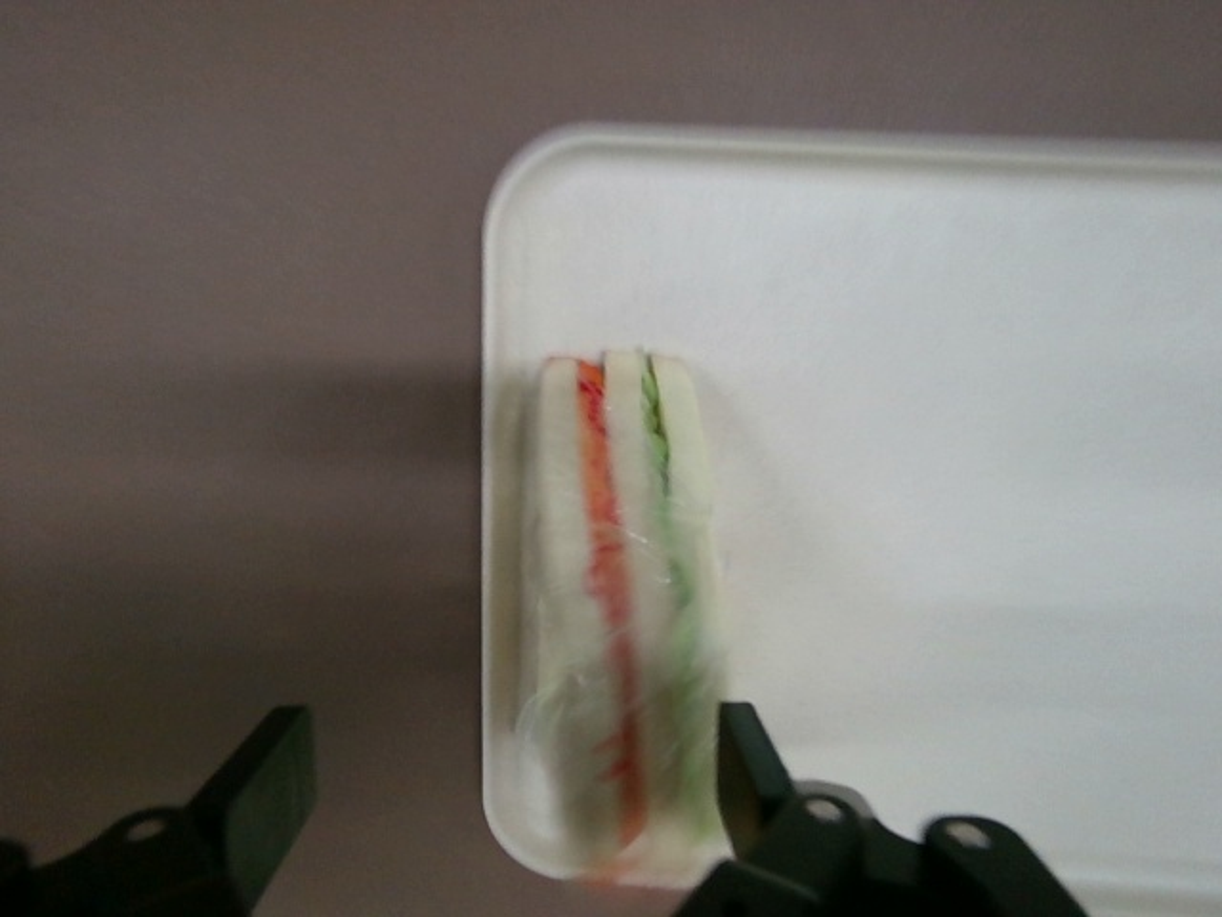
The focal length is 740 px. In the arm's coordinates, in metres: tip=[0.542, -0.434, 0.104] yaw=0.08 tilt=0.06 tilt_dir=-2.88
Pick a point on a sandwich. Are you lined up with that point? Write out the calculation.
Sandwich: at (621, 612)
Spot straight below the gripper: (561, 705)
Error right in the image ~ 0.014 m
Error up in the image ~ 0.019 m
Image right, in the arm's axes = (cos(yaw), sin(yaw)) = (cos(0.08), sin(0.08)) = (0.997, 0.080)
Image up, in the arm's axes = (-sin(yaw), cos(yaw)) = (-0.080, 0.997)
Move = error right * image right + error up * image up = 0.014 * (0.997, 0.080) + 0.019 * (-0.080, 0.997) = (0.012, 0.020) m
Target = tip + move = (0.542, -0.434) + (0.012, 0.020) = (0.554, -0.414) m
Length of the move = sqrt(0.012**2 + 0.020**2) = 0.023 m
Lined up (within 0.02 m)? 0.023 >= 0.02, so no
